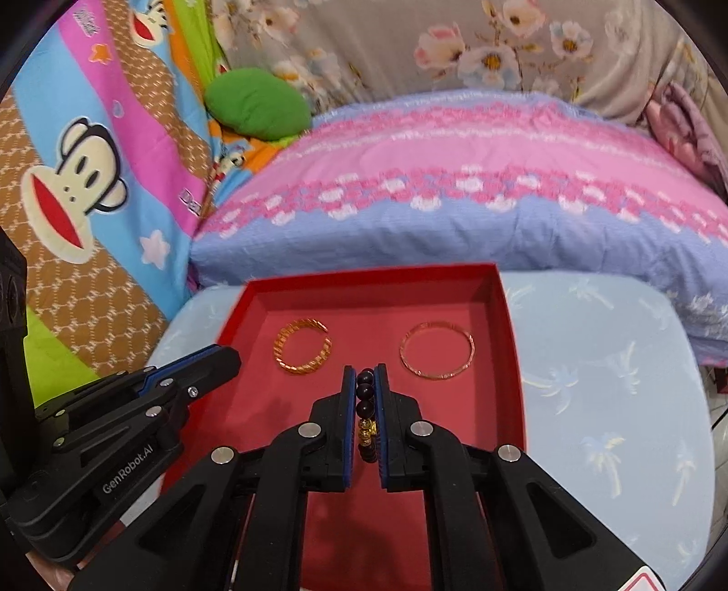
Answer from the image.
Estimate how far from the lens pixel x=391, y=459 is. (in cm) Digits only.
7.1
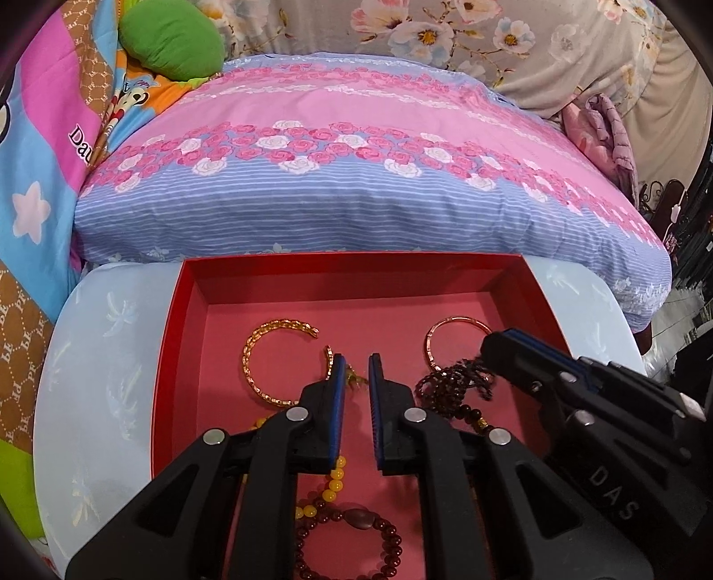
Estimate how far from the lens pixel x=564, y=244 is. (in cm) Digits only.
28.1
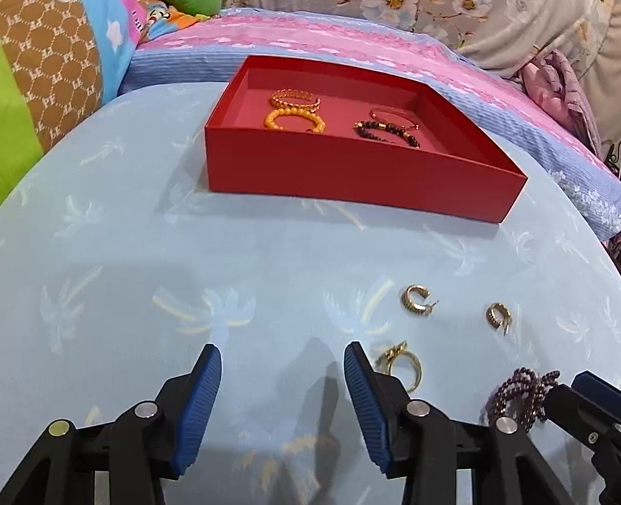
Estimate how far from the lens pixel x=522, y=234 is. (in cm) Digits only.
23.6
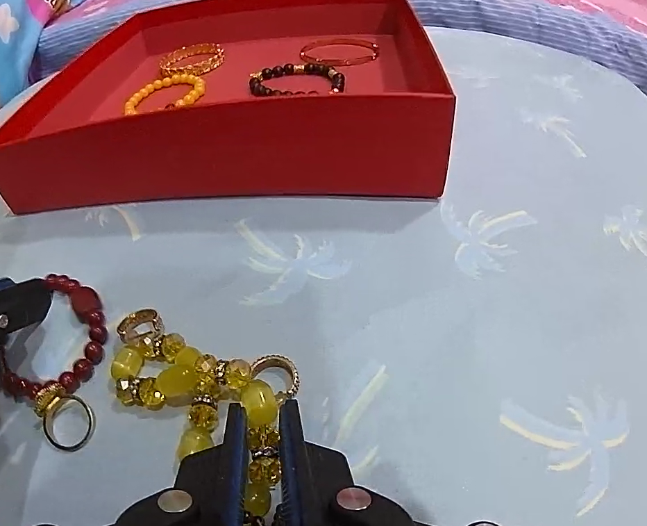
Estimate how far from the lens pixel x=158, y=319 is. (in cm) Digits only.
15.1
